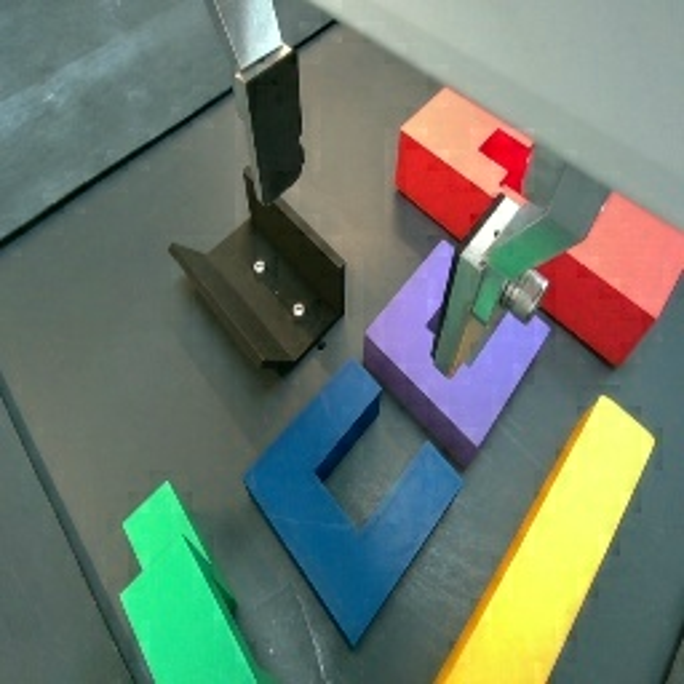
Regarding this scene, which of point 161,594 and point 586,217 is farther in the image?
point 161,594

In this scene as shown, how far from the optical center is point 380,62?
20.34 inches

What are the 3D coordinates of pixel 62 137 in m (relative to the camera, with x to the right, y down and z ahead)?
(-0.267, -0.151, 0.406)

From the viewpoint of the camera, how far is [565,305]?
0.33 m

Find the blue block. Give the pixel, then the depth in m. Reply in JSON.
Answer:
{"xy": [327, 543], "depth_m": 0.246}

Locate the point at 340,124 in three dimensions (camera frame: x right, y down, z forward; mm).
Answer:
(7, -183, 466)

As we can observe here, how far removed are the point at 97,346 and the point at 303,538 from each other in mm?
219

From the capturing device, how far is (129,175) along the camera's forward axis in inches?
17.02

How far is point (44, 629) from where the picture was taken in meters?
0.23

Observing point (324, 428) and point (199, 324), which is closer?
point (324, 428)

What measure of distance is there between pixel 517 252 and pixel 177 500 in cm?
21.6

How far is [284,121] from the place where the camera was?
0.17m

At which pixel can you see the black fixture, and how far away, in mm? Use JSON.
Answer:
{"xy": [263, 289], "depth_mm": 358}

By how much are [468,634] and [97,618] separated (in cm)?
21.7

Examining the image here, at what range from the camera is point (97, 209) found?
41.1 cm

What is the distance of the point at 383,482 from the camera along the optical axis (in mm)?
293

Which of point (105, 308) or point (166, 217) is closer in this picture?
point (105, 308)

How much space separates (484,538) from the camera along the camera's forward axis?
10.87 inches

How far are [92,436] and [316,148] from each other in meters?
0.30
